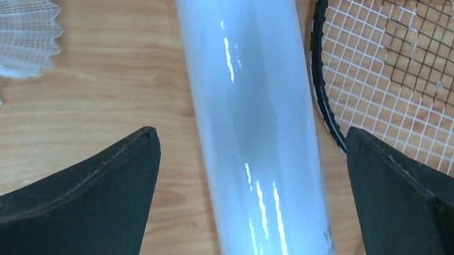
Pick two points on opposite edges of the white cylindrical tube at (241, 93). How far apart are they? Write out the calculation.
Real size ≈ 6.0 cm
Opposite edges: (193, 102), (308, 82)
Apparent size = sqrt((308 - 193)^2 + (102 - 82)^2) = 117 px
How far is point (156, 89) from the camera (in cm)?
23.2
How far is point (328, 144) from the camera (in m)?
0.258
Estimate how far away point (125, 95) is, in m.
0.228
